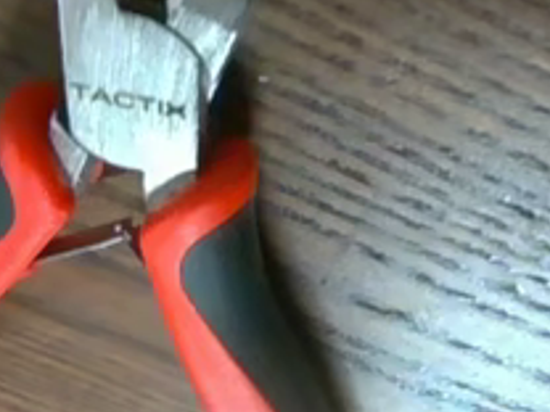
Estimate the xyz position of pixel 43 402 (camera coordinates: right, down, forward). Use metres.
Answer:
(-0.030, 0.026, 0.118)

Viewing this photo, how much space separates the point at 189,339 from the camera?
88 millimetres

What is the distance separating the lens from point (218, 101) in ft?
0.275

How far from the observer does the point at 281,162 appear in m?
0.090

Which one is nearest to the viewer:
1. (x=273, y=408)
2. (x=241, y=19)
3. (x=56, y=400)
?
(x=241, y=19)

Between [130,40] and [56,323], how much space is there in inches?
1.85

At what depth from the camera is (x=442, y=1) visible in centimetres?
7.6

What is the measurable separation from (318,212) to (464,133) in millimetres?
18

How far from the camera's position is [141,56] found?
75 millimetres

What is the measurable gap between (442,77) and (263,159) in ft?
0.068

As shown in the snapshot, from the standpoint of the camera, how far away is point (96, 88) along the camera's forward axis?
0.077 meters

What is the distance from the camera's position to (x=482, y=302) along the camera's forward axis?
0.094m

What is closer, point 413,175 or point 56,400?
point 413,175

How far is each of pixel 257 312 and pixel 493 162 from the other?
0.028m

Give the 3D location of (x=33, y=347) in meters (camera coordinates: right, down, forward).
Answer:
(-0.030, 0.018, 0.112)

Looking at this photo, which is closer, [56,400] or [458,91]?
[458,91]

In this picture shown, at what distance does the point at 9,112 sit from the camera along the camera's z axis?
8.2 centimetres
